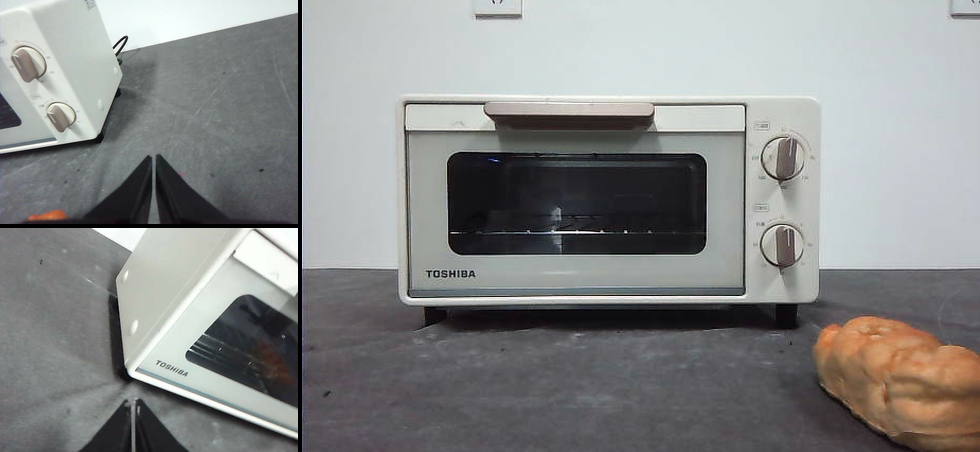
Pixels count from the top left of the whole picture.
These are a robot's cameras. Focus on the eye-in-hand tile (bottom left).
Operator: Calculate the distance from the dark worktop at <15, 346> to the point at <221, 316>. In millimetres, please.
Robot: 194mm
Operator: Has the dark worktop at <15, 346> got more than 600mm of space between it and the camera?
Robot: no
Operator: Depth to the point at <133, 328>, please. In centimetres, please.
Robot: 31.1cm
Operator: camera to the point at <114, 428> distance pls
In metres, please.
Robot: 0.091m
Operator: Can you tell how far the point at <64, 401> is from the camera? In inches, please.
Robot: 10.1in
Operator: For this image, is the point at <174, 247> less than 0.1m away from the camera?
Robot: no
